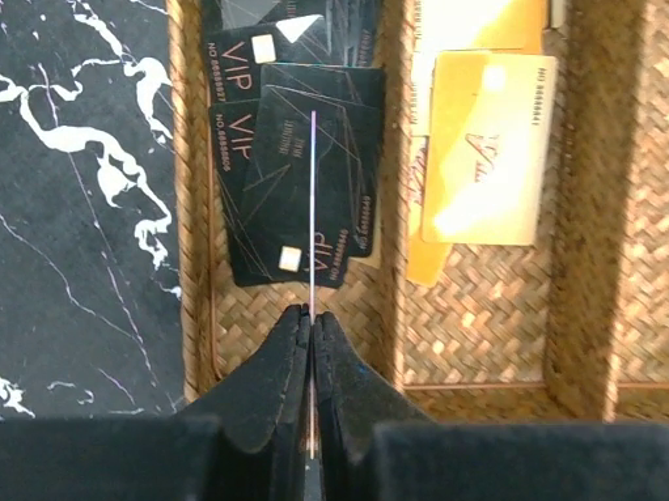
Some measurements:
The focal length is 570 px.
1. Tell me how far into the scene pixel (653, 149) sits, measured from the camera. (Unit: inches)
About 10.6 inches.
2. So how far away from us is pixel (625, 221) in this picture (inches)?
8.5 inches or so.
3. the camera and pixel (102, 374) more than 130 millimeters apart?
Yep.
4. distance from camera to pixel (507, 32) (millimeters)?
Roughly 248 millimeters from the viewpoint.
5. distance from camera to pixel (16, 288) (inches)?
About 10.5 inches from the camera.
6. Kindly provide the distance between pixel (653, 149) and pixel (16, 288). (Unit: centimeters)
The distance is about 31.1 centimeters.
